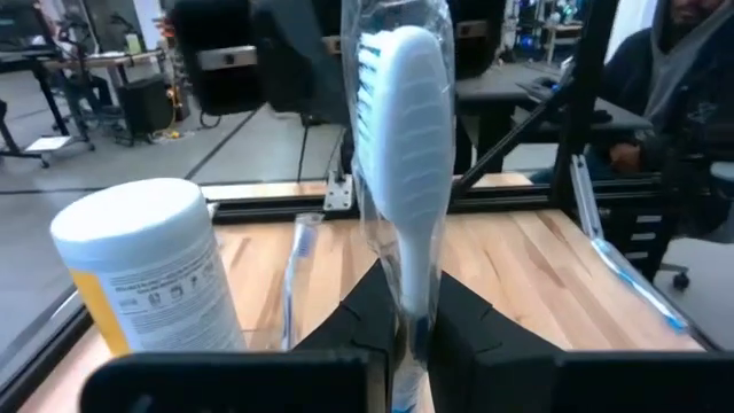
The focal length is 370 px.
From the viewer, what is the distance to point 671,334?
419 mm

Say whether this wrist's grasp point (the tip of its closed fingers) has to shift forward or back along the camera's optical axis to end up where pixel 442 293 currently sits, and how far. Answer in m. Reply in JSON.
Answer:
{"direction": "back", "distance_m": 0.026}

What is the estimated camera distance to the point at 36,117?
376.8cm

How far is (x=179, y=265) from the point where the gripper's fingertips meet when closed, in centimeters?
22.3

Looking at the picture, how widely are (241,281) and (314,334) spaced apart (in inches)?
20.04

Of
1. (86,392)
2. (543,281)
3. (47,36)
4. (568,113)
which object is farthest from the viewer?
(47,36)

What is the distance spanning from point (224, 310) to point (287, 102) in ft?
0.683

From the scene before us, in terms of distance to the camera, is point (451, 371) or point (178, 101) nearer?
point (451, 371)

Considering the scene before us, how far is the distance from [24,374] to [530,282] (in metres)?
0.601

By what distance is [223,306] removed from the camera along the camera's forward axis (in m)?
0.317

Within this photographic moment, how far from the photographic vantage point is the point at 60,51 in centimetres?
336.8

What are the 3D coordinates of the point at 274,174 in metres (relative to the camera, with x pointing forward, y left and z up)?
(3.043, 0.782, 0.285)

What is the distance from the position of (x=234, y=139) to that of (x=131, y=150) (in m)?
0.977

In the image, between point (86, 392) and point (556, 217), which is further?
point (556, 217)

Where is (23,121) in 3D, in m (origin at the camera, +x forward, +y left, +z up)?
(3.699, 3.488, 0.893)

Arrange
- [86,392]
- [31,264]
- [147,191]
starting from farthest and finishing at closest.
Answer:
[31,264] > [147,191] > [86,392]

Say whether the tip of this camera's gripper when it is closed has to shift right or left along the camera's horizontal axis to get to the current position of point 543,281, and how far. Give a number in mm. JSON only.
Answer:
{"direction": "right", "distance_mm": 228}

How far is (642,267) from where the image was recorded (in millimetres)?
744

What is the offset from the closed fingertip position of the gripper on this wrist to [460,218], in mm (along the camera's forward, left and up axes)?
(565, -154, 3)

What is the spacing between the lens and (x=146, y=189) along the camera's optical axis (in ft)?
1.008

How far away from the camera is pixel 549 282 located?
0.507 metres

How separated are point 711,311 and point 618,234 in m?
1.282

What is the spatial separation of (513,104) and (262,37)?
930 mm

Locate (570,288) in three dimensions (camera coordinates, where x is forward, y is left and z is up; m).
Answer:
(0.495, -0.269, -0.106)

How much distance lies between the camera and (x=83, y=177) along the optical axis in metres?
3.079

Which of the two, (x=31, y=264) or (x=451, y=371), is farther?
(x=31, y=264)

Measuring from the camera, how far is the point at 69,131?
3.710 meters
